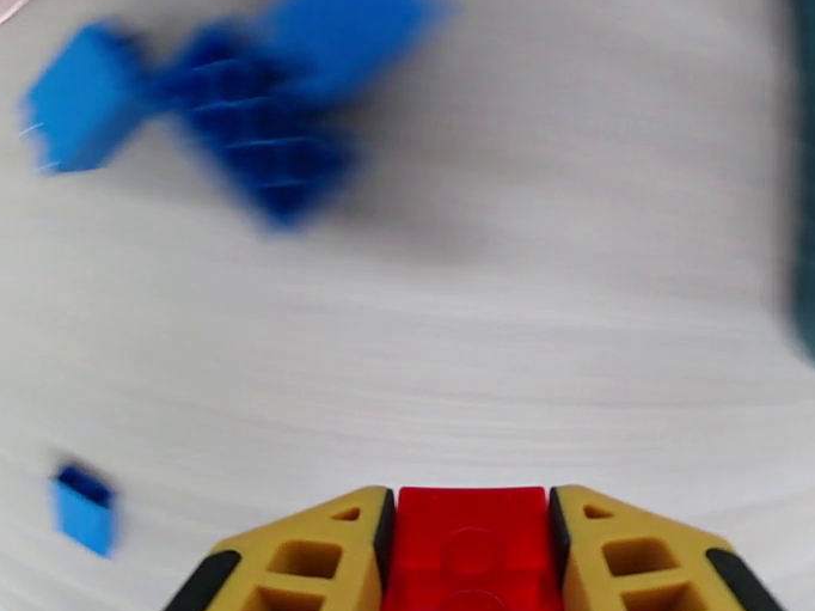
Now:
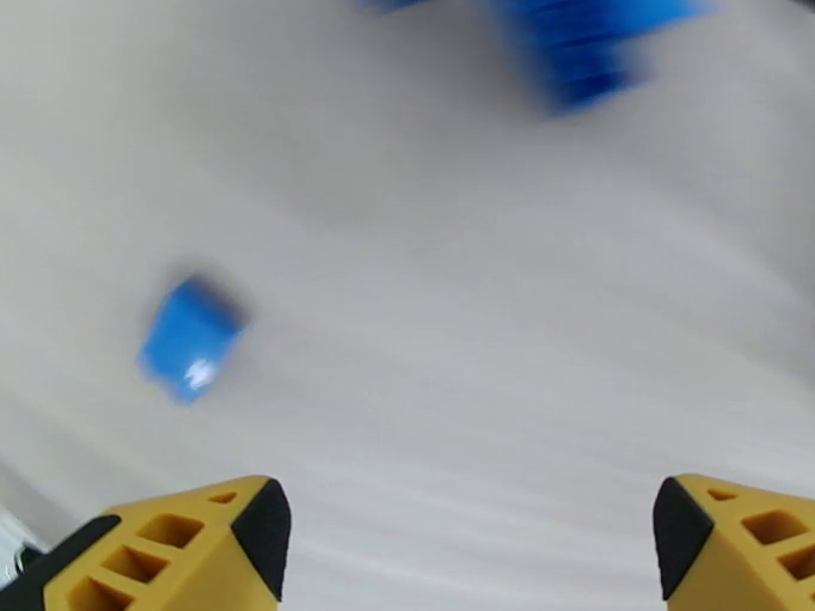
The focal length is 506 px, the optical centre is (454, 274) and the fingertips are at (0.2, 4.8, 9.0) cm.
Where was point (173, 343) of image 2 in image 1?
[76, 523]
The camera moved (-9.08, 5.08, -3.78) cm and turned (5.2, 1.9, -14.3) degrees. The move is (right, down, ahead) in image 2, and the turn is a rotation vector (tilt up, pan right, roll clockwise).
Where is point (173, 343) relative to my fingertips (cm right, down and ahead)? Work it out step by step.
In image 1: (76, 523)
Lens distortion: too large to triangulate
Depth ≈ 17.2 cm
Right of the camera ≈ -11.0 cm
Down from the camera ≈ 2.7 cm
Offset = (right, down, depth) - fingertips = (-11.0, 2.7, 17.2) - (0.2, 4.8, 9.0) = (-11.2, -2.1, 8.2) cm
Would the fingertips close on that exact spot? no
